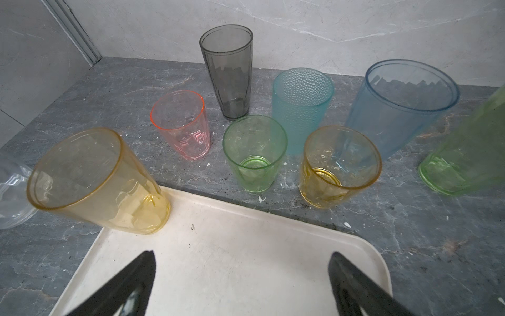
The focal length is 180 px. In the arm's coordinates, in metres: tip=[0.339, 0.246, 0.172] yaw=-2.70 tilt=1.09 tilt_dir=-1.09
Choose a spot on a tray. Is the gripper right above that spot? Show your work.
Tray: at (242, 260)
Spot straight below the gripper: (254, 279)
Gap right in the picture ≈ -0.015 m
Gap up in the picture ≈ 0.020 m
Picture right, in the arm's axes = (cos(yaw), sin(yaw)) = (cos(-2.70), sin(-2.70)) = (-0.904, -0.427)
Picture up, in the arm's axes = (-sin(yaw), cos(yaw)) = (0.427, -0.904)
Move = gap right × picture right + gap up × picture up = -0.015 × (-0.904, -0.427) + 0.020 × (0.427, -0.904) = (0.022, -0.012) m
Target = tip + move = (0.339, 0.246) + (0.022, -0.012) = (0.361, 0.234) m
Length of the move = √(0.022² + (-0.012)²) = 0.025 m
Lined up (within 0.02 m)? 0.025 ≥ 0.02, so no
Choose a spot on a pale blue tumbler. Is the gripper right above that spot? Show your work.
Pale blue tumbler: at (304, 112)
Spot straight below the gripper: (254, 279)
Gap right in the picture ≈ 0.071 m
Gap up in the picture ≈ 0.160 m
Picture right, in the arm's axes = (cos(yaw), sin(yaw)) = (cos(-2.70), sin(-2.70)) = (-0.904, -0.427)
Picture up, in the arm's axes = (-sin(yaw), cos(yaw)) = (0.427, -0.904)
Move = gap right × picture right + gap up × picture up = 0.071 × (-0.904, -0.427) + 0.160 × (0.427, -0.904) = (0.004, -0.175) m
Target = tip + move = (0.339, 0.246) + (0.004, -0.175) = (0.343, 0.071) m
Length of the move = √(0.004² + (-0.175)²) = 0.175 m
Lined up (within 0.02 m)? 0.175 ≥ 0.02, so no
